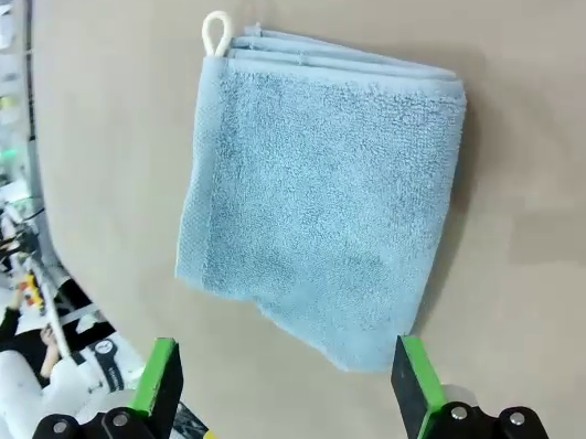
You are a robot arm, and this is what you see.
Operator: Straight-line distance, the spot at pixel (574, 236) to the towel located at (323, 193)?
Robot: Around 5.1 in
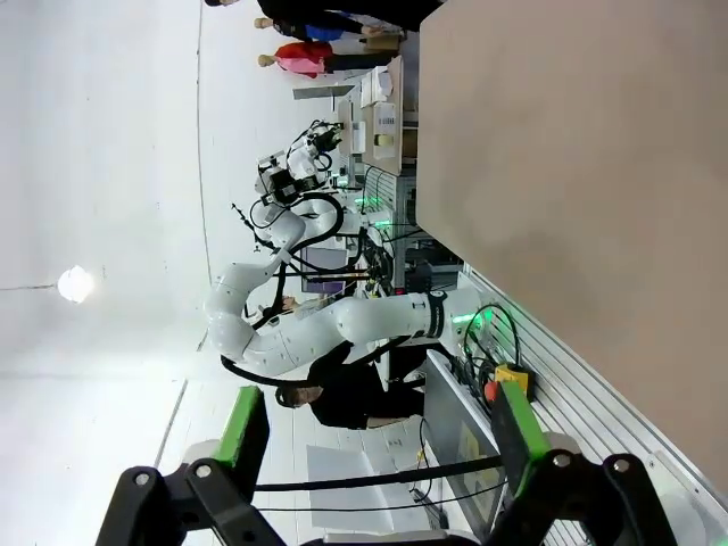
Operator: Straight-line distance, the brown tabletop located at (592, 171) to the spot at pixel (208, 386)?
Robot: Around 126.0 in
